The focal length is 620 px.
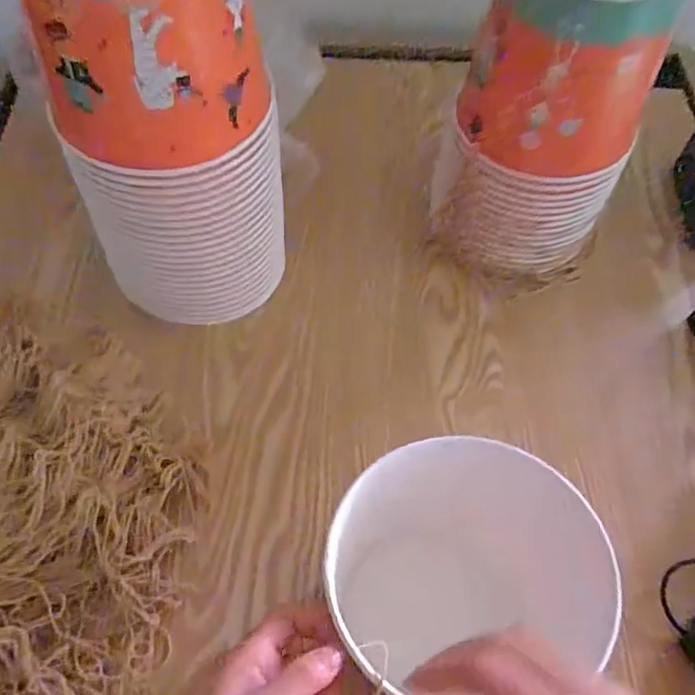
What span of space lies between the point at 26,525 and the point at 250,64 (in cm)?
34.8

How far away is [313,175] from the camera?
665 mm

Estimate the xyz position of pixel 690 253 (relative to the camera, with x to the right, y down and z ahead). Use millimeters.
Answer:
(347, -91, 652)

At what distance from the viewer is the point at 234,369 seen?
55.4 centimetres

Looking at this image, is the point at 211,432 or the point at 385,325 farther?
the point at 385,325

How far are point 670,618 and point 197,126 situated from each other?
48.2 cm

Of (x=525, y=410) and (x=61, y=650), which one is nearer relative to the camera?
(x=61, y=650)

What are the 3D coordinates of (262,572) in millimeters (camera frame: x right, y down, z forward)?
(-66, 175, 461)

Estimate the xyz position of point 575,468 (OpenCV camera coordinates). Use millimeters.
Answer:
(187, 102, 505)

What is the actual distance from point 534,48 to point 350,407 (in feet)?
1.01

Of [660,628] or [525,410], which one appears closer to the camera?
[660,628]

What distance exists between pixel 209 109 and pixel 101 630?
0.36 metres

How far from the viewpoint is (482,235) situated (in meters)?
0.58

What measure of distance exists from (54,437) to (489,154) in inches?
16.44

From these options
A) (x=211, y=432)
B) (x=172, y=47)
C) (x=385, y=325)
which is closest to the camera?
(x=172, y=47)

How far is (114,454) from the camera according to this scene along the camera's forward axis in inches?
18.07

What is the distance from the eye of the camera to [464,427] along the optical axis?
52.3cm

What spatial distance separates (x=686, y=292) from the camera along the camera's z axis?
2.055ft

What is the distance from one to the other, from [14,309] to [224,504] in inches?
11.00

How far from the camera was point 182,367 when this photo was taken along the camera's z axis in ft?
1.80

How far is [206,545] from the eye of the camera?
0.46 meters

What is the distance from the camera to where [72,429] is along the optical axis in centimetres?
45.3

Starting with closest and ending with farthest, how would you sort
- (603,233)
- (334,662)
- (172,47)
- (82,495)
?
1. (334,662)
2. (172,47)
3. (82,495)
4. (603,233)
